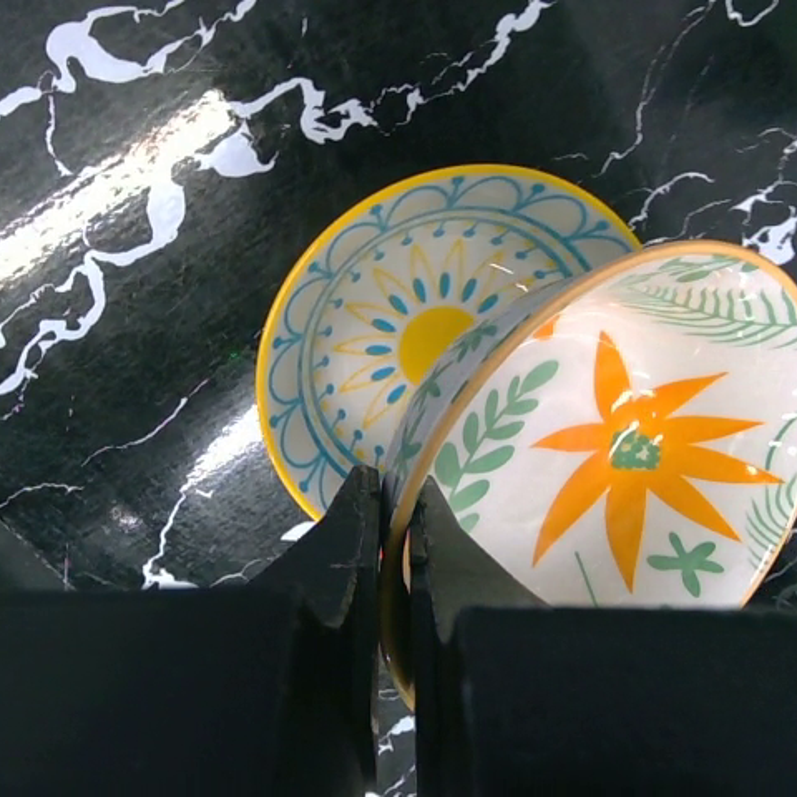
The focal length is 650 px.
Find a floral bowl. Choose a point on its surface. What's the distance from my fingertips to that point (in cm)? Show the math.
Where the fingertips would meet: pixel (400, 488), depth ≈ 14.9 cm
Floral bowl: pixel (434, 253), depth ≈ 20.8 cm
Ahead = object depth − fingertip depth = 20.8 − 14.9 = 5.9 cm
Right of the fingertips ≈ 1.0 cm
Down from the fingertips ≈ -6.8 cm
Total distance = √(ahead² + right² + down²) = √(5.9² + 1.0² + (-6.8)²) = 9.1 cm
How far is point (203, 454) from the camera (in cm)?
23.5
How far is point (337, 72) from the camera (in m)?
0.201
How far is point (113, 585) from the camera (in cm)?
24.5
